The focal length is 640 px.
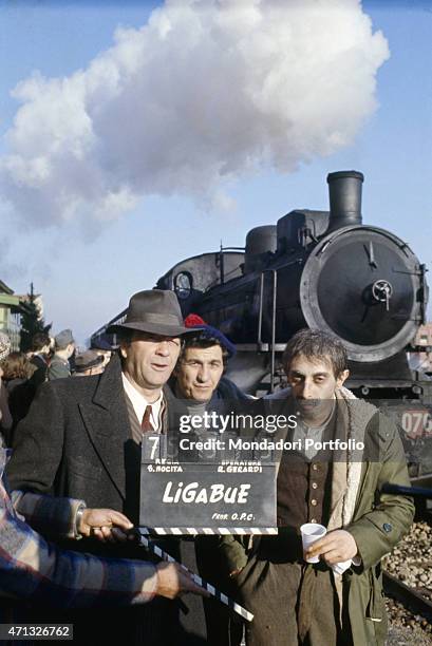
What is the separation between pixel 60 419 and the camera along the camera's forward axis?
2.20 metres

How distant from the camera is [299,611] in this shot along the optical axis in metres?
2.11

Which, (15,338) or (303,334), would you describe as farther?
(15,338)

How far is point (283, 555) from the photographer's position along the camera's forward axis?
6.98 feet

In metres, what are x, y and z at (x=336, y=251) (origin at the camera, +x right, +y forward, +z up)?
(1.19, 6.30, 0.71)

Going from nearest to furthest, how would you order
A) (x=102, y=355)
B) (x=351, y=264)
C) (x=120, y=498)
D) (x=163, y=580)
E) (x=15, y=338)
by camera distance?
(x=163, y=580)
(x=120, y=498)
(x=102, y=355)
(x=351, y=264)
(x=15, y=338)

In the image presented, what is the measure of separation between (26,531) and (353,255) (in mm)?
5321

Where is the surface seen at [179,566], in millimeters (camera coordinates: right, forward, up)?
(-106, 1822, -698)

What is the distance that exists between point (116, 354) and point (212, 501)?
0.70m

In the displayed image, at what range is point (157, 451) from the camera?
208cm

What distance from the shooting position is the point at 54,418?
2.19m

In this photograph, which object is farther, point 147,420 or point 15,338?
point 15,338

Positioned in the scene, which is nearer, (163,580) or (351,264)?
(163,580)

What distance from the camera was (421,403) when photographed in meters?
5.86

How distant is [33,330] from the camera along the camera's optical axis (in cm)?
905

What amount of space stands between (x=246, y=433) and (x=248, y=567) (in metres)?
0.45

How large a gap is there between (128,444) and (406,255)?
200 inches

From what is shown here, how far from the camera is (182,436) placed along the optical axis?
2.16 m

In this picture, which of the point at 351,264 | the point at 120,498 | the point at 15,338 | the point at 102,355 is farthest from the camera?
the point at 15,338

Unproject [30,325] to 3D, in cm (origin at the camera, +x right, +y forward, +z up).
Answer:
(-280, 955, -4)

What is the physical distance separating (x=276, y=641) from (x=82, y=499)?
2.58 feet

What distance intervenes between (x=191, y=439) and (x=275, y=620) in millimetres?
649

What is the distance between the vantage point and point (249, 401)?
2303 mm
